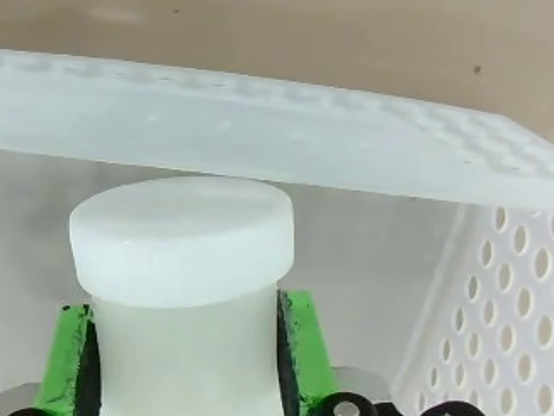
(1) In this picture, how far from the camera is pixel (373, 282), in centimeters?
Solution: 19.5 cm
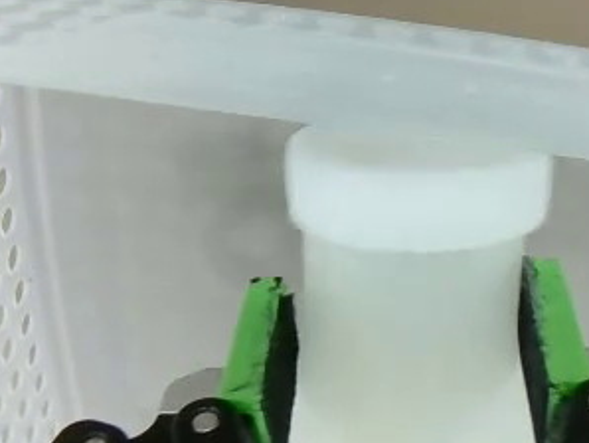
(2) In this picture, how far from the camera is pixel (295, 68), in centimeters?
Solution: 8.9 cm
